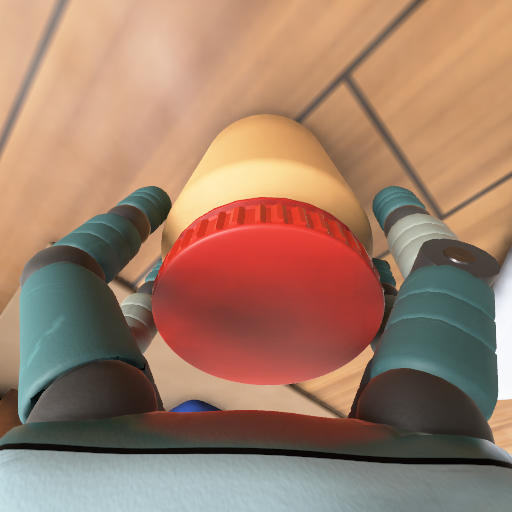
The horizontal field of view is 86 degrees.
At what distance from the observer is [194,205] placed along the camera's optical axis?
93mm

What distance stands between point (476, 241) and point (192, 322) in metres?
0.24

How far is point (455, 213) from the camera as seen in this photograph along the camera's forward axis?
0.21 metres

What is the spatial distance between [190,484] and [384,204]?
0.11 m

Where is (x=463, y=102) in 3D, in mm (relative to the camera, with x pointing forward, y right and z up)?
(166, 125, 93)

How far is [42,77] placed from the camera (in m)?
0.16

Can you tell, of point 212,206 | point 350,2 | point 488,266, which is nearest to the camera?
point 488,266

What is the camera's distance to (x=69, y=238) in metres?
0.08

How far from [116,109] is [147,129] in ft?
0.07

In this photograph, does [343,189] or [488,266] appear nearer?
[488,266]

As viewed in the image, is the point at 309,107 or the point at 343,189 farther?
the point at 309,107

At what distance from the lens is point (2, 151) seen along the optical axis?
0.619 ft

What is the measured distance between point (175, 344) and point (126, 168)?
148 millimetres

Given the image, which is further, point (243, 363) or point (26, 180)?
point (26, 180)

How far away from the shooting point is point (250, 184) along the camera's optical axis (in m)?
0.09

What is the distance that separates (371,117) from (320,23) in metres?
0.06

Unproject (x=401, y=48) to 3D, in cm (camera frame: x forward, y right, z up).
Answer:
(15.1, 8.0, 11.5)

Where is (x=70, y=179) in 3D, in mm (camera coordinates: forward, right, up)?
(199, -135, 56)

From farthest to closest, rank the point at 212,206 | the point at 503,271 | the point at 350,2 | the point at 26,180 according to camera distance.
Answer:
1. the point at 503,271
2. the point at 26,180
3. the point at 350,2
4. the point at 212,206

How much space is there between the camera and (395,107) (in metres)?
0.17

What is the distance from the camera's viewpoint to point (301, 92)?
0.540 ft

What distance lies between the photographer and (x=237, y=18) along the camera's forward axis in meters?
0.15

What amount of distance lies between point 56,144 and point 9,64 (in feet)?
0.15
